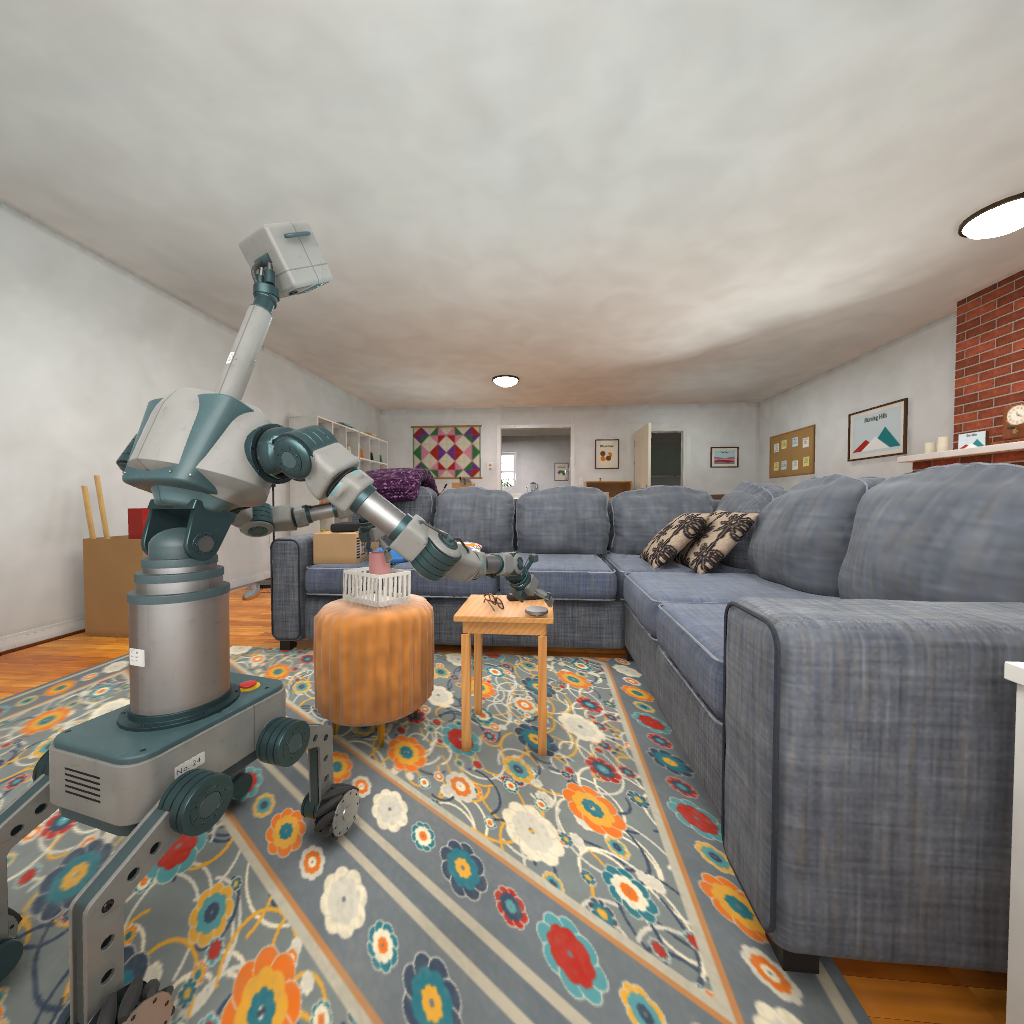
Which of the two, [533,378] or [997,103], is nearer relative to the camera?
[997,103]

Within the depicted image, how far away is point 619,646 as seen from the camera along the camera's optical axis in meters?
2.067

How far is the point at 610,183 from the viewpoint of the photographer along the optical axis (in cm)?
204.8

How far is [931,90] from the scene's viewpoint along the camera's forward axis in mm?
1585

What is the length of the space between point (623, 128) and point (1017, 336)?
3.300 metres

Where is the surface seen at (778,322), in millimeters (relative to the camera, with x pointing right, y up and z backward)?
(2406, 1711, -3640)

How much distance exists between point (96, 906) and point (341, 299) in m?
3.566

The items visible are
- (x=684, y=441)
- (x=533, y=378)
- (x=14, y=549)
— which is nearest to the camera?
(x=14, y=549)

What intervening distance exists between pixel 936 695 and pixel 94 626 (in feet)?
12.232

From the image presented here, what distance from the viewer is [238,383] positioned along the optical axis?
3.017 ft

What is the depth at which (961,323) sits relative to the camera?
3.232 m

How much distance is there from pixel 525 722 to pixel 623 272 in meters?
2.909

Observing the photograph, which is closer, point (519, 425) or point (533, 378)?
point (533, 378)

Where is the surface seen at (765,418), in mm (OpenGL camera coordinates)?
(4025, 1485, -6401)

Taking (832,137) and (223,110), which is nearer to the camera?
(223,110)

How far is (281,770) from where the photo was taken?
1.230 meters

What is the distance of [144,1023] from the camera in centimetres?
58.0

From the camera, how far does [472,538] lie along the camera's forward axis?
2.657 meters

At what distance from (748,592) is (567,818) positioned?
101.8cm

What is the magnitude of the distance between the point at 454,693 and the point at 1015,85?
10.777ft

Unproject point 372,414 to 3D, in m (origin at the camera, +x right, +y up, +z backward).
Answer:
(-2.362, 1.651, -6.824)

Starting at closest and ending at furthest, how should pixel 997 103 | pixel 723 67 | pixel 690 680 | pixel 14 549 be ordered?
pixel 690 680 < pixel 723 67 < pixel 997 103 < pixel 14 549

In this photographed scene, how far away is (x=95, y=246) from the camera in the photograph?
2.551m
